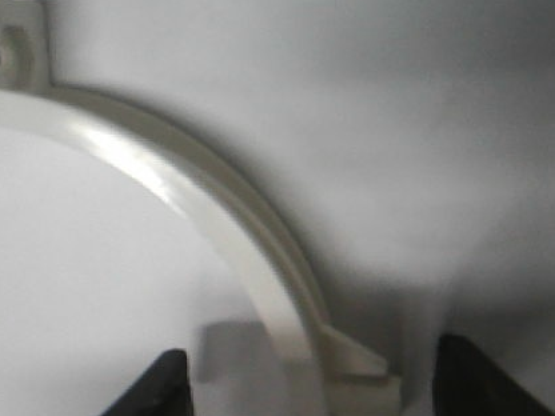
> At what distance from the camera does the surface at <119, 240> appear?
About 0.130 meters.
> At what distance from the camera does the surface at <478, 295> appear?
About 0.118 meters.
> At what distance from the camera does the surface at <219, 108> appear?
About 0.121 meters.
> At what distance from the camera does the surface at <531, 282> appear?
About 0.116 meters.
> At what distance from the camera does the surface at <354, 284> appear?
About 0.123 meters.
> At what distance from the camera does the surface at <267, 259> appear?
About 0.105 meters.
